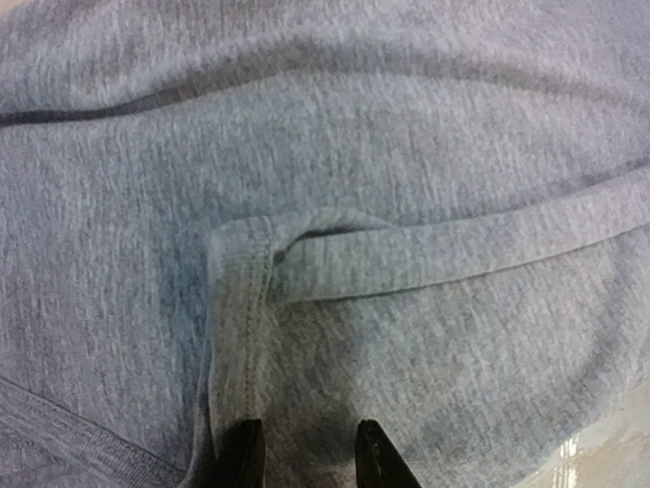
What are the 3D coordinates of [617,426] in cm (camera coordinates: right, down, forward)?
(11.2, 7.0, 10.9)

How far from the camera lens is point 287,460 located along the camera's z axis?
9.6 cm

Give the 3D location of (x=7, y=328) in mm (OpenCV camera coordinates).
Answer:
(-104, 29, 96)

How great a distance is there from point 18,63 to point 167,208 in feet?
0.23

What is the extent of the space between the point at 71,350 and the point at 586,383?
16.0 cm

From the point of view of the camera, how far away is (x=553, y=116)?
0.12 meters

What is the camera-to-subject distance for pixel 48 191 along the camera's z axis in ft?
0.32

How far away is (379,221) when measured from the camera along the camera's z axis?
10.6 centimetres

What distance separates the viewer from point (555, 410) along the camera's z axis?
0.10 metres

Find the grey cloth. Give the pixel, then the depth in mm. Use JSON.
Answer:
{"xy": [322, 176], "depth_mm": 107}

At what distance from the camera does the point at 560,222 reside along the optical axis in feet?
0.36

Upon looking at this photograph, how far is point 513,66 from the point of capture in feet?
0.37

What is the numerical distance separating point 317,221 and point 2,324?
110 mm

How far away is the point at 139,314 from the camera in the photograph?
98 millimetres
